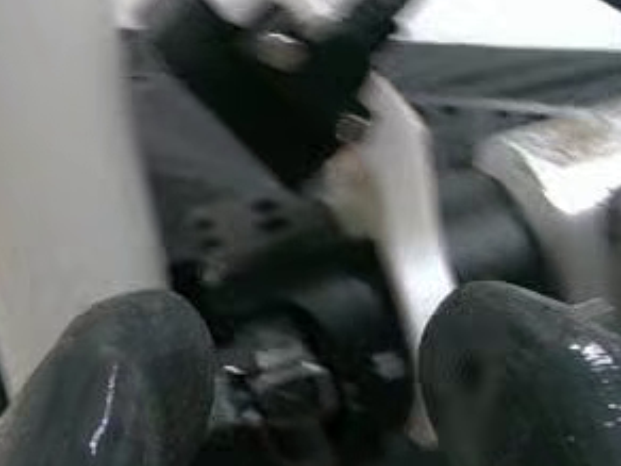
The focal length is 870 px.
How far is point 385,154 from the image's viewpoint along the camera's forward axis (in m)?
0.183

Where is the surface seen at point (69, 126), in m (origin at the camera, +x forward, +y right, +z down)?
(0.174, -0.048, -0.021)

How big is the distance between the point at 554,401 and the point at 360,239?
126mm

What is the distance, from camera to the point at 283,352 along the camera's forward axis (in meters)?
0.185

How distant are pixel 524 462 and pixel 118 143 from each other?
0.130m

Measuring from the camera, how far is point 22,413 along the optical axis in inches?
2.67

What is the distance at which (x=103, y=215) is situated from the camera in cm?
18.3

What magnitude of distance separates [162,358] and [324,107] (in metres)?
0.100

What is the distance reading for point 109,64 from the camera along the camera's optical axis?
0.588ft

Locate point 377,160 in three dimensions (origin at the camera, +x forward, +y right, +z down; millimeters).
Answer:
(184, 14, -15)

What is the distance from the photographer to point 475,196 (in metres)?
0.209

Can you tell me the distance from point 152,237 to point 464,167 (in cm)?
8.0

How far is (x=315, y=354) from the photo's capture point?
0.187 m

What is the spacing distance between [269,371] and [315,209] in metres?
0.043

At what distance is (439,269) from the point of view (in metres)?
0.190

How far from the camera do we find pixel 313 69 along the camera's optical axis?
0.171 m

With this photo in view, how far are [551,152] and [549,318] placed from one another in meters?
0.138

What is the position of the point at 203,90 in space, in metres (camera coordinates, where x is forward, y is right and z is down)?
(0.172, -0.021, -0.028)
